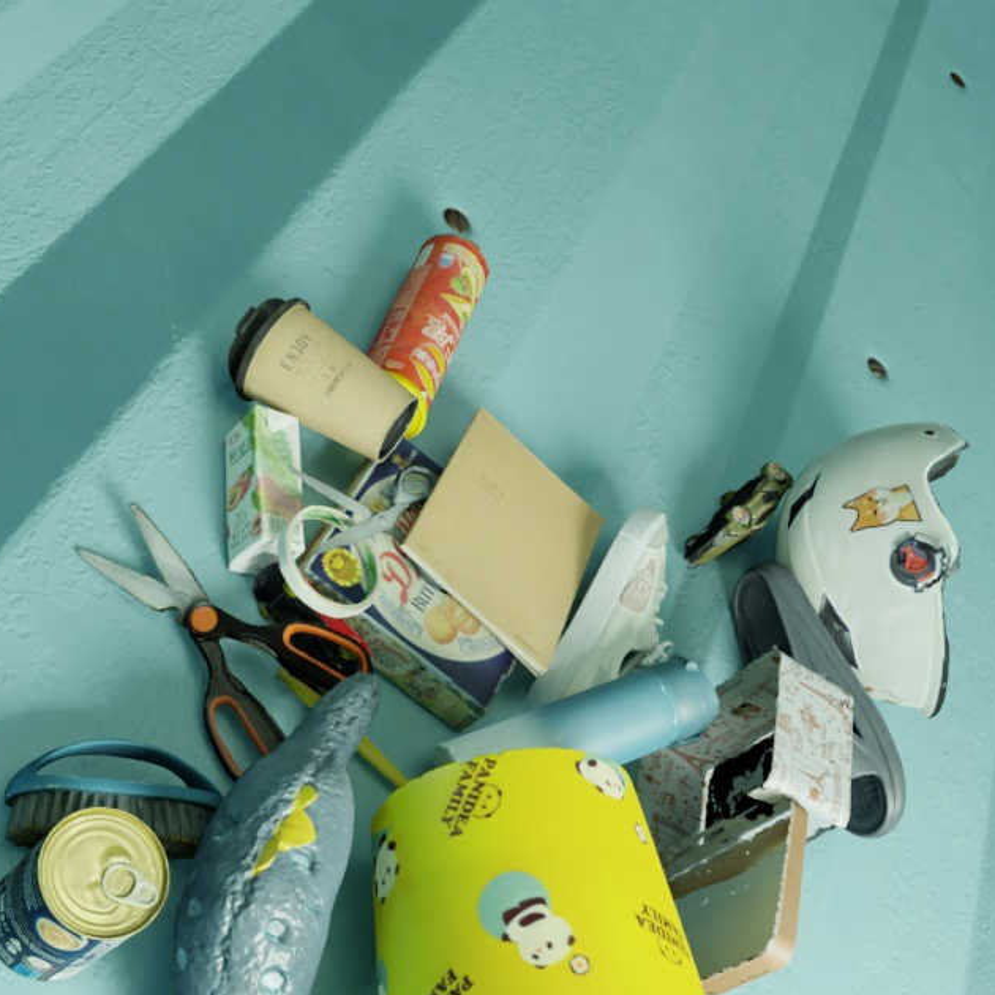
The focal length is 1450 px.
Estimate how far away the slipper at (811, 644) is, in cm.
127.2
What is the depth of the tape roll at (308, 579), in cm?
105.7
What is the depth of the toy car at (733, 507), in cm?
137.4
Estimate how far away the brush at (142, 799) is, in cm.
91.7
